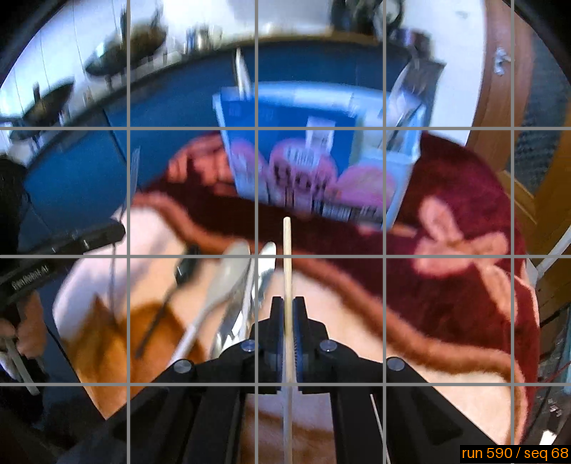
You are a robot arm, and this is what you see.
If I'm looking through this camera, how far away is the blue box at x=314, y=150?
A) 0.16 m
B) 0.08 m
A
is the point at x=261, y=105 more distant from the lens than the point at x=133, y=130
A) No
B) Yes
A
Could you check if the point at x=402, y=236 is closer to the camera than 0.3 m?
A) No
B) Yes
B
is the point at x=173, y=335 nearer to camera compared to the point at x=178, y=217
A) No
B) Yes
B
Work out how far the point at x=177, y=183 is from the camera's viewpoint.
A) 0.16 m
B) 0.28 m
B
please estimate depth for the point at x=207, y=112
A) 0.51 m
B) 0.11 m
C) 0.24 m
A
